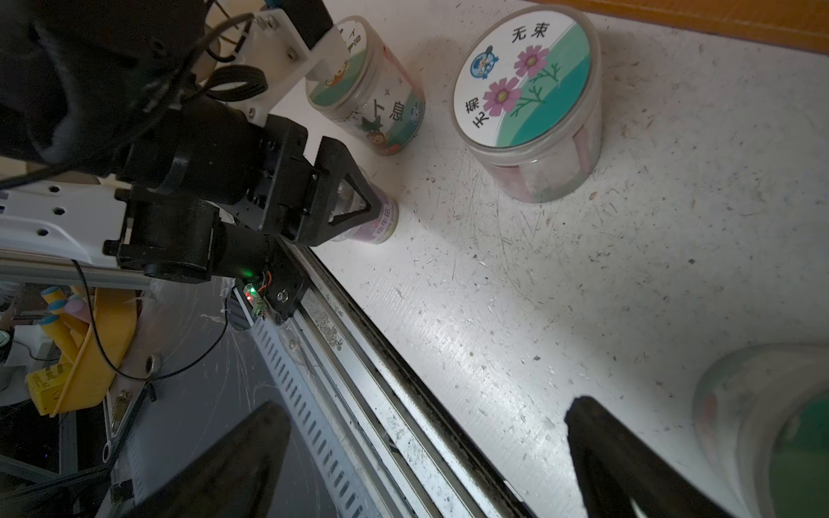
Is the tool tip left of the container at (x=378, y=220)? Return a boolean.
False
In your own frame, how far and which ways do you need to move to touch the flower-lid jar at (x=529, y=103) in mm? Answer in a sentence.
It's 56 mm right, 85 mm up and 110 mm forward.
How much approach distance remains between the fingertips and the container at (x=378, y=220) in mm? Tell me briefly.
192 mm along the approach axis.
